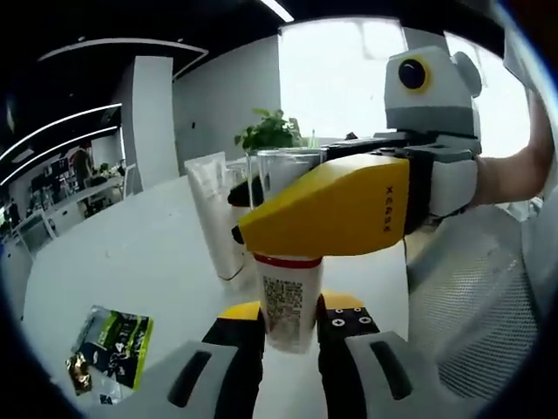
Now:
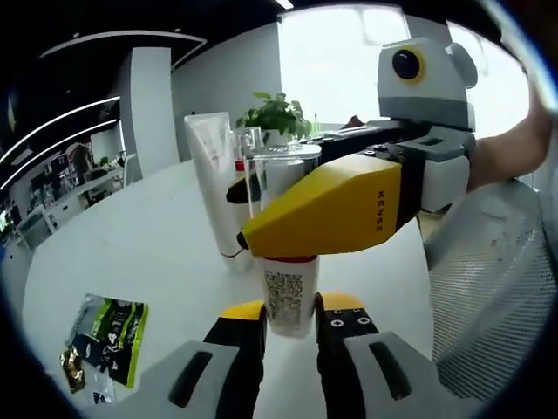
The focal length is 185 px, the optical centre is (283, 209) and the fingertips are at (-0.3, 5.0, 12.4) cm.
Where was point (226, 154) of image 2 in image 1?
[222, 193]
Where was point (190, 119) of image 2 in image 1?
[190, 163]
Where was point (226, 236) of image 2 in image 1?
[223, 261]
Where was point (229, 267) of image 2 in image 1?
[225, 286]
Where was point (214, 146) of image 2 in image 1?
[211, 185]
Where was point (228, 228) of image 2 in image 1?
[226, 254]
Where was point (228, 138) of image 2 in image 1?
[225, 175]
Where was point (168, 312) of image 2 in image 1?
[171, 325]
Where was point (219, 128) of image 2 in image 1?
[216, 167]
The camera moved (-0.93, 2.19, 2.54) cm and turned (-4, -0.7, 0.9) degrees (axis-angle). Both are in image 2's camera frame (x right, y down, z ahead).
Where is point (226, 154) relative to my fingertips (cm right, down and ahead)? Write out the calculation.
In image 1: (222, 193)
Lens distortion: too large to triangulate
Estimated depth ≈ 17.7 cm
Right of the camera ≈ -5.8 cm
Down from the camera ≈ -5.6 cm
Offset = (right, down, depth) − fingertips = (-5.8, -5.6, 17.7) − (-0.3, 5.0, 12.4) = (-5.5, -10.6, 5.3) cm
Between the fingers? no
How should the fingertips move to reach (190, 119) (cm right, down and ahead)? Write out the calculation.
In image 1: (190, 163)
Lens distortion: too large to triangulate
Estimated depth ≈ 13.1 cm
Right of the camera ≈ -8.0 cm
Down from the camera ≈ -7.8 cm
Offset = (right, down, depth) − fingertips = (-8.0, -7.8, 13.1) − (-0.3, 5.0, 12.4) = (-7.7, -12.8, 0.7) cm
Between the fingers? no
